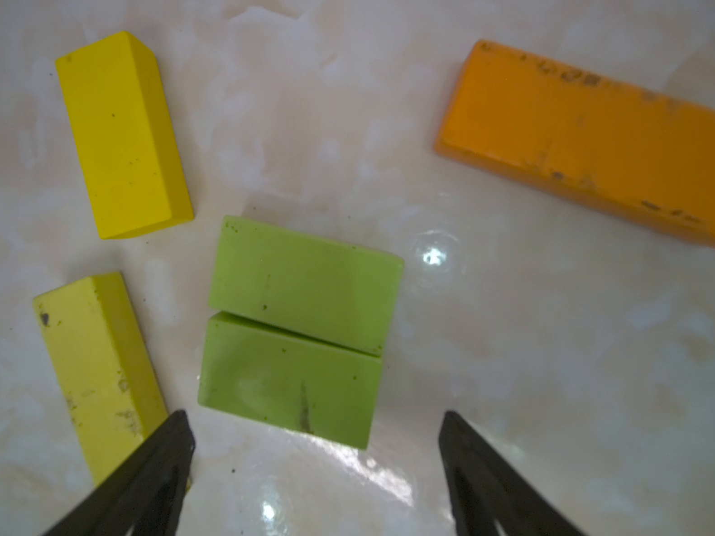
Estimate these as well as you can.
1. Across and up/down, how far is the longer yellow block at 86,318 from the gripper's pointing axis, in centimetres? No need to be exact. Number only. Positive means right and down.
[-9, -2]
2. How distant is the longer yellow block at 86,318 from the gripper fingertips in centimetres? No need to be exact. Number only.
9
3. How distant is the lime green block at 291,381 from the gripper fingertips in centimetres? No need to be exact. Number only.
2
